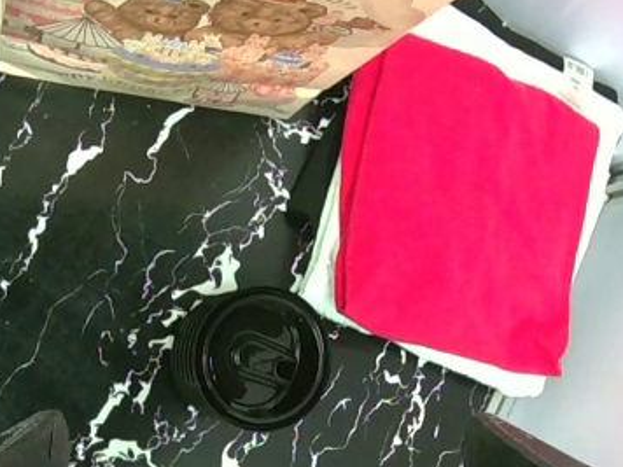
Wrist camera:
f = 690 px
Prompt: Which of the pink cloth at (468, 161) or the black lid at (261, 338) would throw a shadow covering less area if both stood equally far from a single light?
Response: The black lid.

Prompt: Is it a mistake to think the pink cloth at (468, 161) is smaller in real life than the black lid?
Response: Yes.

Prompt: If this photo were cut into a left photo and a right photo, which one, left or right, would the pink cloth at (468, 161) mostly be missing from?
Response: Left.

